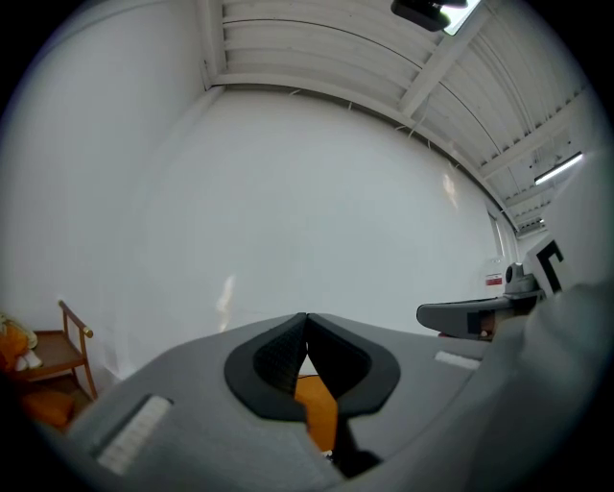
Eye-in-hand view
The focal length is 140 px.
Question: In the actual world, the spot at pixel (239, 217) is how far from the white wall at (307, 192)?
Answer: 39.4 cm

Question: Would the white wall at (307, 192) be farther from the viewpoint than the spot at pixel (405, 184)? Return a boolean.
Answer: false

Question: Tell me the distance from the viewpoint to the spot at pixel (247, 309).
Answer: 59.0 cm

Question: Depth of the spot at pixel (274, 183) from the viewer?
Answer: 77.3 cm

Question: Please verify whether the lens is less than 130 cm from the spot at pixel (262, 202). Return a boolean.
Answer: true

